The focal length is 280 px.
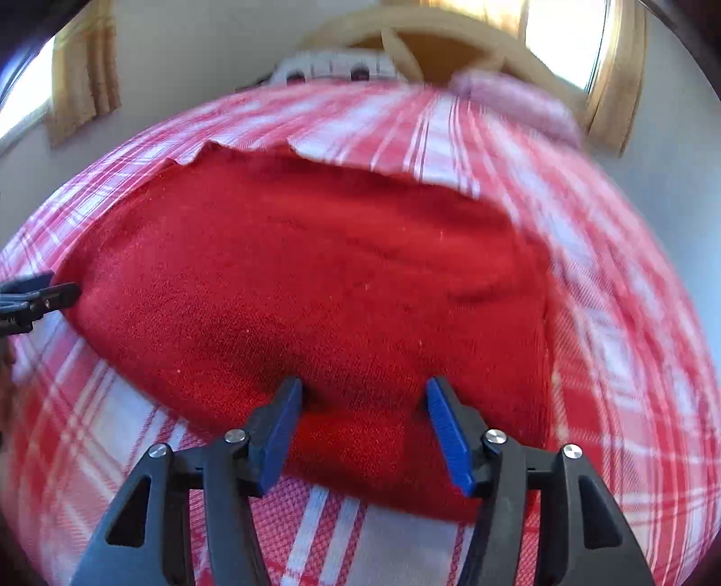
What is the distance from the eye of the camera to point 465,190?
10.83 inches

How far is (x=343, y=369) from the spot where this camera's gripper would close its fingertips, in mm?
18

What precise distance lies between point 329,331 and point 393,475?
7.0 centimetres

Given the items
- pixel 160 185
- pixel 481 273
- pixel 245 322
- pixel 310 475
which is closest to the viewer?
pixel 310 475

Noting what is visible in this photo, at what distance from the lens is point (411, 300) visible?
14.3 centimetres

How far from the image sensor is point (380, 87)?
82.0cm

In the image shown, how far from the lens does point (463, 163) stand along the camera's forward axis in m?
0.34

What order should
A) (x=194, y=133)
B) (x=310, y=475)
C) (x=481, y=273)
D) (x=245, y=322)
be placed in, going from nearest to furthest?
(x=310, y=475) < (x=245, y=322) < (x=481, y=273) < (x=194, y=133)

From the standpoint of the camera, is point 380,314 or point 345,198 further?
point 345,198

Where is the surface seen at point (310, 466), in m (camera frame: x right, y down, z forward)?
(-0.022, 0.064, 0.098)

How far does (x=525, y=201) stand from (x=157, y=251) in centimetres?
39.3

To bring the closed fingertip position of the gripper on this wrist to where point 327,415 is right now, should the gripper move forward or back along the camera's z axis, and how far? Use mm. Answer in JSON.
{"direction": "back", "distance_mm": 19}

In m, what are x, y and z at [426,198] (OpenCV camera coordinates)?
(0.055, -0.096, 0.220)

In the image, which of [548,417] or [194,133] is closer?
[548,417]

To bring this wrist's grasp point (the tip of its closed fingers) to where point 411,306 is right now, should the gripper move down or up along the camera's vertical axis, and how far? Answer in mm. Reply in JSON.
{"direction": "up", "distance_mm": 38}

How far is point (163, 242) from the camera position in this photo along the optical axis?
0.16 metres

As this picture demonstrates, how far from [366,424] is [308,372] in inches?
1.34

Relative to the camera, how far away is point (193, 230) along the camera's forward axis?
166mm

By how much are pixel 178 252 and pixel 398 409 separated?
164 mm

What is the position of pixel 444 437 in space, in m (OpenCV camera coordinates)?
(0.029, 0.045, 0.088)

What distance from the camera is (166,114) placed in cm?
97.6

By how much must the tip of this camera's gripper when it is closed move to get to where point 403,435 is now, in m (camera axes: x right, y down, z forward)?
(0.016, 0.016, -0.023)

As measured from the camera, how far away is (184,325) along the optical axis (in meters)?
0.12

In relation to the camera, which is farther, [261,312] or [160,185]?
[160,185]

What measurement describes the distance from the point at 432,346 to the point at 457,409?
42 millimetres

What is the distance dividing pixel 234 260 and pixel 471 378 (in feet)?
0.47

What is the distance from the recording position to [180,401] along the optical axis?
10.6 cm
